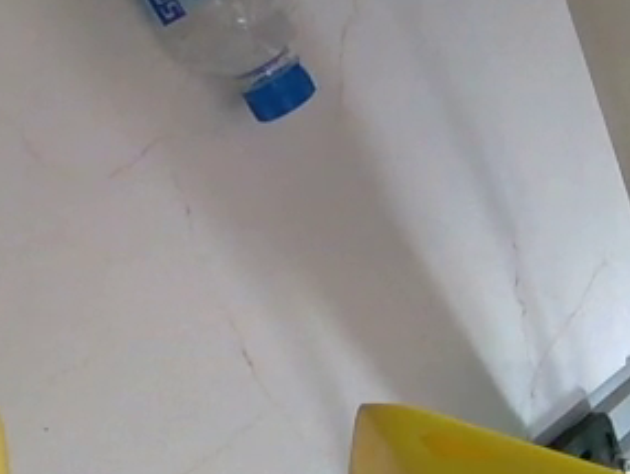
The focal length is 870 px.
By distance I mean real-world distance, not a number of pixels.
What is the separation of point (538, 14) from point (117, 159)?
422 mm

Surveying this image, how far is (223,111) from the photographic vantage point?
425 millimetres

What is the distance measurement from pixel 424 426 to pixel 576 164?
623 mm

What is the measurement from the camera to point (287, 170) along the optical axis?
45.2 centimetres

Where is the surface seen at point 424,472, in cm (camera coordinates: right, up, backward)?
(0.9, -2.0, -8.0)

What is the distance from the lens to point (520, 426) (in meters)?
0.570

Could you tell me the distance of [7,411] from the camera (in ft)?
1.056

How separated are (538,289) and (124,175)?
1.091 ft

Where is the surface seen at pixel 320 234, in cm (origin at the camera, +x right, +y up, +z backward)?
(0.2, 0.2, -46.4)

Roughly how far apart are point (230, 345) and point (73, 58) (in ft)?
0.488

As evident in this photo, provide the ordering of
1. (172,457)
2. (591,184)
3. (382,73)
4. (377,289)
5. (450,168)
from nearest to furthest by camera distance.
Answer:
(172,457)
(377,289)
(382,73)
(450,168)
(591,184)

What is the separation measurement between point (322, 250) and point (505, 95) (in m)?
0.231

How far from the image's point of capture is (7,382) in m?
0.323

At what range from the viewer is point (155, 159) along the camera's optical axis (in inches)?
15.34

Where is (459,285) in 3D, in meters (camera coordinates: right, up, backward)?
(0.084, -0.027, -0.547)

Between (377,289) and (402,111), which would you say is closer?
(377,289)

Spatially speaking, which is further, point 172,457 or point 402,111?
point 402,111

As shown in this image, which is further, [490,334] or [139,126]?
[490,334]

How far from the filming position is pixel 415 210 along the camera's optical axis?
0.527m

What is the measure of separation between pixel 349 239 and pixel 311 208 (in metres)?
0.031

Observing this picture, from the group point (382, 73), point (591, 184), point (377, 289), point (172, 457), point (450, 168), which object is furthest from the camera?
point (591, 184)

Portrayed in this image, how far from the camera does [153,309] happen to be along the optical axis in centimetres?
37.8

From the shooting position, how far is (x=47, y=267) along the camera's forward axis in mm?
342
